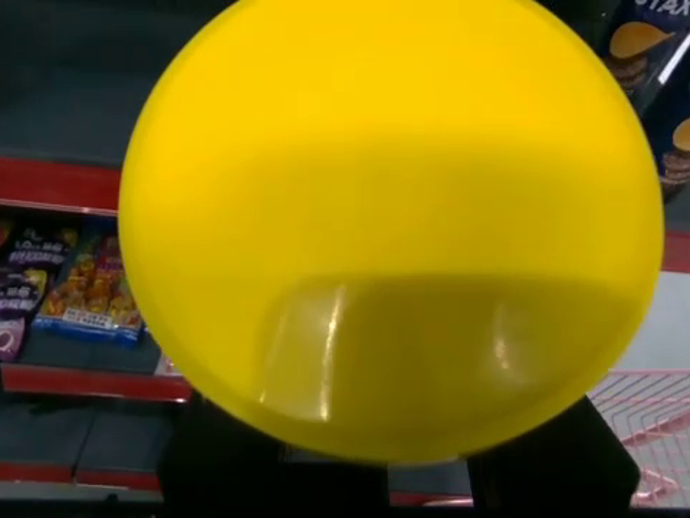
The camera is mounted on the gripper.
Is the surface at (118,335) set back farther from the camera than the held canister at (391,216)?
yes
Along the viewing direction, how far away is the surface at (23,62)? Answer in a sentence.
The surface at (23,62) has a depth from the camera of 475 millimeters.
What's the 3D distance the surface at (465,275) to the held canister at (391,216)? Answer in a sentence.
The actual distance between the surface at (465,275) and the held canister at (391,216) is close to 13 millimeters.
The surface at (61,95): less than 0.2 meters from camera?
no
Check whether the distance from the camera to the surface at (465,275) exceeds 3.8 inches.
no
